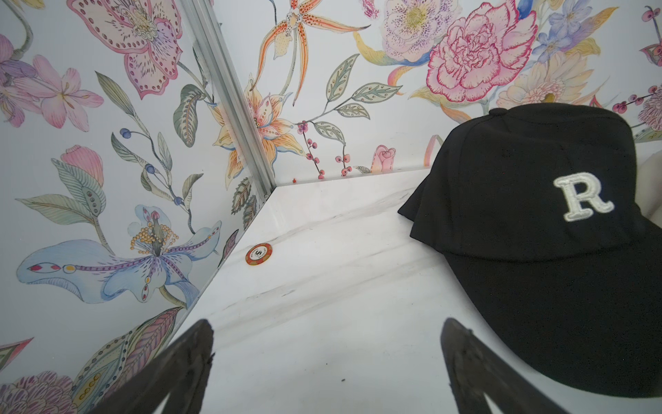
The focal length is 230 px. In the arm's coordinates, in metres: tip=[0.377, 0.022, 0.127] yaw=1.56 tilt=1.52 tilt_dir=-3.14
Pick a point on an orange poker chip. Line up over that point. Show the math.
Orange poker chip: pixel (258, 253)
Where the gripper would land: below the image
Offset right in the image ≈ -0.127 m
Offset up in the image ≈ 0.199 m
Image right, in the arm's axes = (cos(yaw), sin(yaw)) = (cos(1.56), sin(1.56)) = (0.011, 1.000)
Image up, in the arm's axes = (-sin(yaw), cos(yaw)) = (-1.000, 0.011)
Move = offset right × image right + offset up × image up = -0.127 × (0.011, 1.000) + 0.199 × (-1.000, 0.011) = (-0.200, -0.125) m
New position = tip + move = (0.377, 0.022) + (-0.200, -0.125) = (0.177, -0.103) m
Distance to move = √((-0.200)² + (-0.125)²) = 0.236 m
Lined up already (within 0.02 m)? 0.236 ≥ 0.02, so no
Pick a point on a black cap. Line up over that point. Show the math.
Black cap: pixel (522, 204)
Where the gripper would land: below the image
Offset right in the image ≈ 0.157 m
Offset up in the image ≈ 0.109 m
Image right, in the arm's axes = (cos(yaw), sin(yaw)) = (cos(1.56), sin(1.56)) = (0.011, 1.000)
Image up, in the arm's axes = (-sin(yaw), cos(yaw)) = (-1.000, 0.011)
Move = offset right × image right + offset up × image up = 0.157 × (0.011, 1.000) + 0.109 × (-1.000, 0.011) = (-0.107, 0.158) m
New position = tip + move = (0.377, 0.022) + (-0.107, 0.158) = (0.270, 0.180) m
Distance to move = √((-0.107)² + 0.158²) = 0.191 m
Lined up already (within 0.02 m)? 0.191 ≥ 0.02, so no
